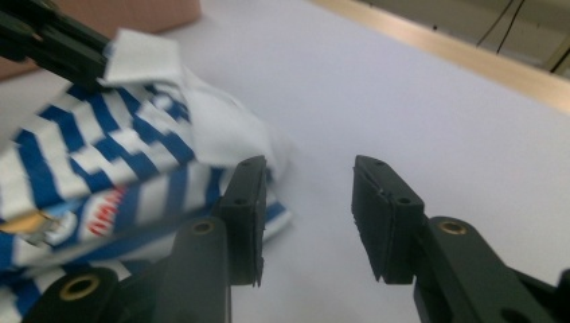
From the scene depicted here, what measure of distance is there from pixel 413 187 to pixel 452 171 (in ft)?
0.11

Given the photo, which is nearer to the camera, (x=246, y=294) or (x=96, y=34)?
(x=246, y=294)

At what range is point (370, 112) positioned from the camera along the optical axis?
0.24 metres

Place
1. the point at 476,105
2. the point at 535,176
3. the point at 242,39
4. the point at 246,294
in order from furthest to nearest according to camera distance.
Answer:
the point at 242,39 > the point at 476,105 > the point at 535,176 > the point at 246,294

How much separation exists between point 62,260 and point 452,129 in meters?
0.26

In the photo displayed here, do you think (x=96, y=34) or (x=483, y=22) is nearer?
(x=96, y=34)

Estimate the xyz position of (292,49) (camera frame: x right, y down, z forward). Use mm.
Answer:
(8, -119, 311)

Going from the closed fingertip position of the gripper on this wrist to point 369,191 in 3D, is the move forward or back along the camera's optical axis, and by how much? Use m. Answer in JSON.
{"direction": "back", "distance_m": 0.027}

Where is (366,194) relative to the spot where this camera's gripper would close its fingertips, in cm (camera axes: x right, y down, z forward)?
(1.6, 0.3, -2.5)

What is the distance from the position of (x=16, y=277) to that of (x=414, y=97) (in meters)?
0.29

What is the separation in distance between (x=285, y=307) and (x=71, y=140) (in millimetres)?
142

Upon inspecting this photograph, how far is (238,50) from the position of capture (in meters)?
0.31

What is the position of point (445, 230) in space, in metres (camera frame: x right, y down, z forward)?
(0.037, 0.016, 0.067)

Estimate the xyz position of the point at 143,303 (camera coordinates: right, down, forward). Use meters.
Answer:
(-0.030, 0.030, 0.061)

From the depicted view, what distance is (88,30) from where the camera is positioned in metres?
0.17

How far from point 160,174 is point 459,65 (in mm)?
343

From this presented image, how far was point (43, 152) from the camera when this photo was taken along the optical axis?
0.15 meters

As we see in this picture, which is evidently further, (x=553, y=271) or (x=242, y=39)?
(x=242, y=39)

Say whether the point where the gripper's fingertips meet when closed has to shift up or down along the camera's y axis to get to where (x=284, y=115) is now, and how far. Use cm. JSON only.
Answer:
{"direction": "up", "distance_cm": 4.4}

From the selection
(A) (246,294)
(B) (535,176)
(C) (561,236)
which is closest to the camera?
(A) (246,294)

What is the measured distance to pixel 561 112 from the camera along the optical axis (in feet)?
0.81

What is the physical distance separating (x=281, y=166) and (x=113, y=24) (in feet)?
0.78

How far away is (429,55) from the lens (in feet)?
1.00

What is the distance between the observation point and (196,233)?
0.07 meters

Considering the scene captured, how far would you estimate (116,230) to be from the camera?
0.428 feet

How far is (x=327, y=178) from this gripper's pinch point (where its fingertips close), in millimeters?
90

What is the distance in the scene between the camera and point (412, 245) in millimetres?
73
